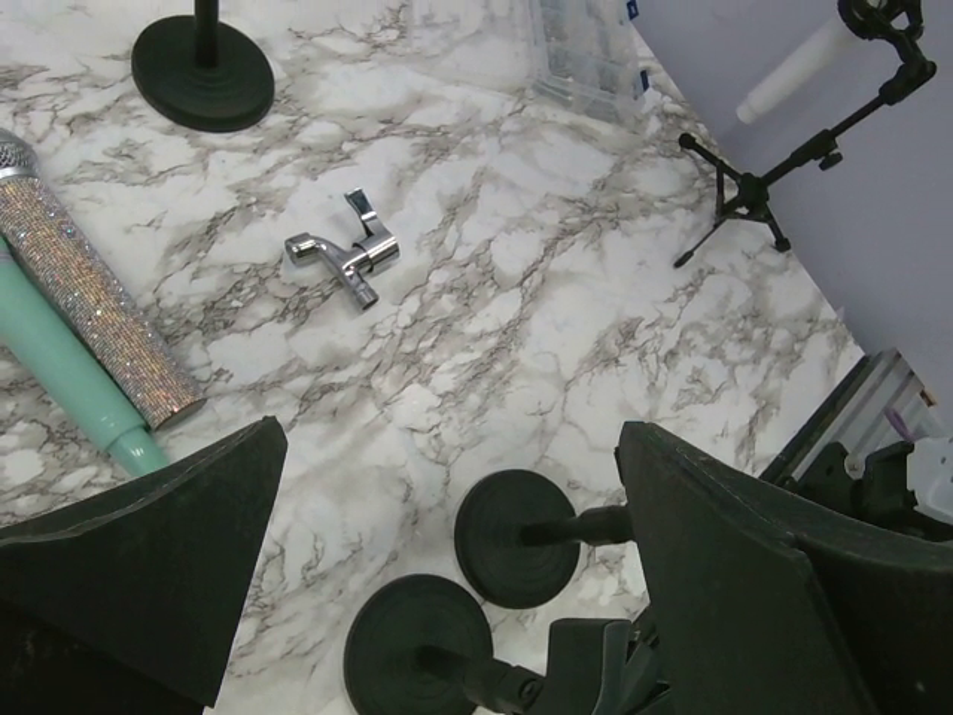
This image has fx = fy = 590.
### Which half of the photo could be discarded by mistake without losing the glitter microphone near column 51, row 249, right or left?
Right.

### Say the glitter microphone near column 51, row 249 is blown leftward. Does it drift toward the edge or the middle of the image?
The edge.

